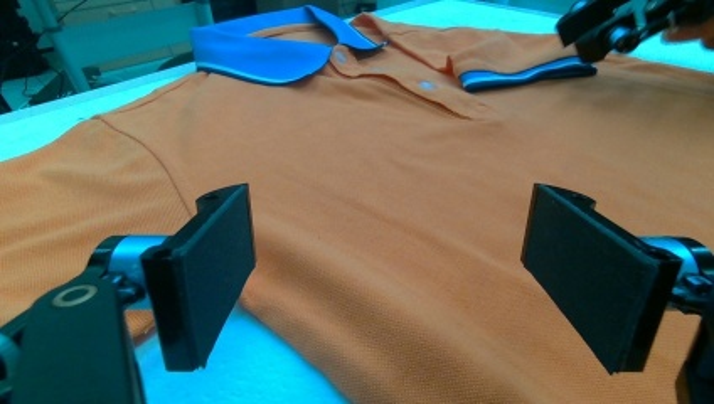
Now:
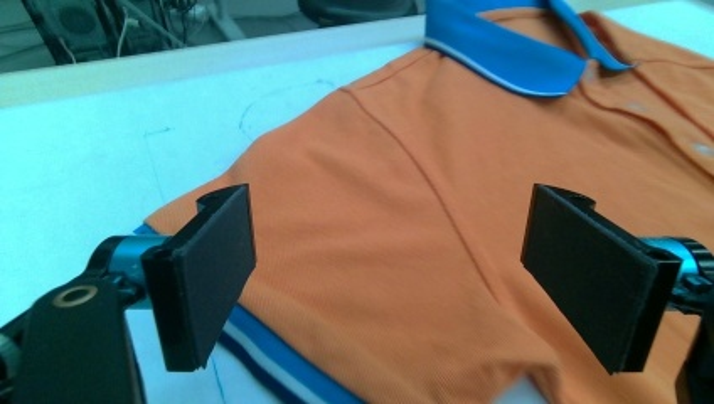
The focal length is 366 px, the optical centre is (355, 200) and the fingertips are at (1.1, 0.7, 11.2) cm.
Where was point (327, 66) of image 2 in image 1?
[93, 107]
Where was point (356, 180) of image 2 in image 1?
[88, 184]
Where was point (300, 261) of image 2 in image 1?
out of view
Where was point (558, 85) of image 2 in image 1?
[307, 68]
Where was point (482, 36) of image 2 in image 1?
[240, 48]
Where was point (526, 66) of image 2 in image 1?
[279, 61]
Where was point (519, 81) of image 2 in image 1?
[273, 74]
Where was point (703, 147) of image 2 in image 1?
[425, 83]
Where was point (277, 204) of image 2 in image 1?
out of view
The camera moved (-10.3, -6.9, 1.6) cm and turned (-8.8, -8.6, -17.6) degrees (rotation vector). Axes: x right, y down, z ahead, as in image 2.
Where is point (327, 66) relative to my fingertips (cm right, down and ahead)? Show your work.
In image 1: (93, 107)
Lens distortion: small
Without the rotation = (93, 107) rotated by (8.8, 8.6, 17.6) degrees = (201, -11)
Shift in x = 201 - 327 = -126 px
Pixels from centre = 201 - 355 = -154 px
Depth = (focal length * move right - pixels from centre * move ahead) / shift = (366 * (-10.3) - (-154) * 1.6) / (-126) = (-3769.8 - (-246.4)) / (-126) = -3523.4 / (-126) = 28.0 cm
Right of the camera = (x - centre x) * depth / focal length = (327 - 355) * 28.0 / 366 = -2.1 cm
Down from the camera = (y - centre y) * depth / focal length = (66 - 200) * 28.0 / 366 = -10.3 cm
From the fingertips = (right, down, depth) - fingertips = (-2.1, -10.3, 28.0) - (1.1, 0.7, 11.2) = (-3.2, -11.0, 16.8) cm
Would closing now pinch that exact spot? no
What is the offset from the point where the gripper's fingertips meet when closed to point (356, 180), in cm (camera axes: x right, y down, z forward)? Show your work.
In image 1: (88, 184)
Lens distortion: small
Without the rotation = (88, 184) rotated by (8.8, 8.6, 17.6) degrees = (181, 63)
Shift in x = 181 - 356 = -175 px
Pixels from centre = 181 - 355 = -174 px
Depth = (focal length * move right - pixels from centre * move ahead) / shift = (366 * (-10.3) - (-174) * 1.6) / (-175) = (-3769.8 - (-278.4)) / (-175) = -3491.4 / (-175) = 20.0 cm
Right of the camera = (x - centre x) * depth / focal length = (356 - 355) * 20.0 / 366 = 0.1 cm
Down from the camera = (y - centre y) * depth / focal length = (180 - 200) * 20.0 / 366 = -1.1 cm
From the fingertips = (right, down, depth) - fingertips = (0.1, -1.1, 20.0) - (1.1, 0.7, 11.2) = (-1.0, -1.8, 8.8) cm
Would closing now pinch that exact spot? no
